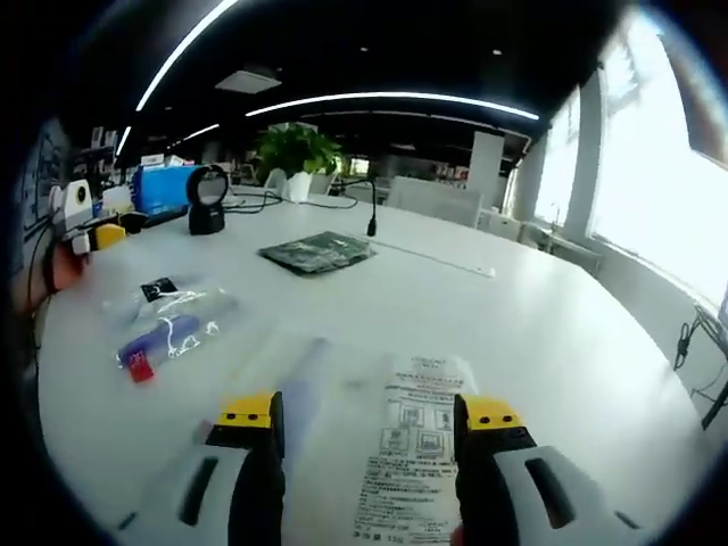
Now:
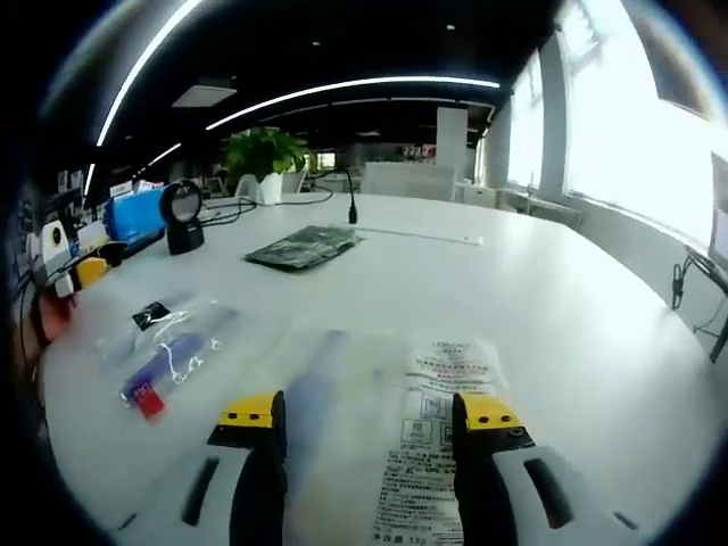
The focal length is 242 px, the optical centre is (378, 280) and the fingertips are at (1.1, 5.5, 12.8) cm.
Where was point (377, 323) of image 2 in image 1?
[370, 339]
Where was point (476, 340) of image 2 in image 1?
[453, 358]
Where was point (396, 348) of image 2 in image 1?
[378, 361]
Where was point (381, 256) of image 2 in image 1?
[392, 273]
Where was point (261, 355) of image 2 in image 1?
[254, 349]
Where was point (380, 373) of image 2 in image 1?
[360, 387]
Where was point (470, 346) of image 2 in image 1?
[447, 362]
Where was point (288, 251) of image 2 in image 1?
[300, 254]
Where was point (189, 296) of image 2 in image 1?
[198, 278]
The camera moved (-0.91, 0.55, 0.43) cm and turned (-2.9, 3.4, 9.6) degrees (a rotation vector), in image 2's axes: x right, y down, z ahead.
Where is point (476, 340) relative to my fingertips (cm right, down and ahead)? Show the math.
Same point in image 1: (453, 358)
Lens distortion: too large to triangulate
Depth ~ 17.5 cm
Right of the camera ~ 7.6 cm
Down from the camera ~ 4.7 cm
Offset = (right, down, depth) - fingertips = (7.6, 4.7, 17.5) - (1.1, 5.5, 12.8) = (6.5, -0.8, 4.7) cm
Is that point where the fingertips would close? no
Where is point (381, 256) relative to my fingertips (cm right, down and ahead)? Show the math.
Same point in image 1: (392, 273)
Lens distortion: small
Corrected for the turn = (392, 273) rotated by (2.9, -3.4, -9.6) degrees = (375, 260)
Parallax in x = 375 - 381 = -6 px, too small to triangulate
Depth ~ 32.6 cm
Right of the camera = (x - centre x) * depth / focal length = (381 - 378) * 32.6 / 242 = 0.4 cm
Down from the camera = (y - centre y) * depth / focal length = (256 - 280) * 32.6 / 242 = -3.2 cm
Offset = (right, down, depth) - fingertips = (0.4, -3.2, 32.6) - (1.1, 5.5, 12.8) = (-0.7, -8.7, 19.8) cm
Is that point where the fingertips would close? no
